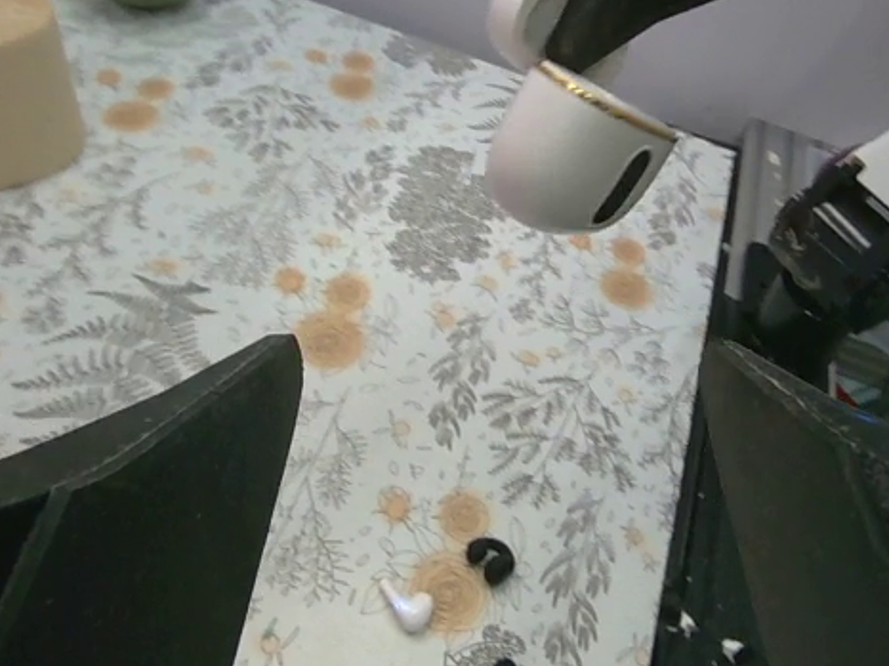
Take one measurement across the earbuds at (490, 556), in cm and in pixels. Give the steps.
Actual size ≈ 2.5 cm
Edges: (474, 539), (508, 576)
Size in the image = sqrt((508 - 474)^2 + (576 - 539)^2) = 50 px
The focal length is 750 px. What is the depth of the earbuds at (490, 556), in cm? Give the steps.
Distance = focal length * actual size / size in the image = 750 * 2.5 / 50 = 37.5 cm
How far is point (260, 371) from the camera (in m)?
0.13
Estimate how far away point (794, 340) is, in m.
0.51
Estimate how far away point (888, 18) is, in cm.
65.4
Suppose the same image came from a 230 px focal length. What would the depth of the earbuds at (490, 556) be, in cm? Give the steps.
Distance = focal length * actual size / size in the image = 230 * 2.5 / 50 = 11.5 cm
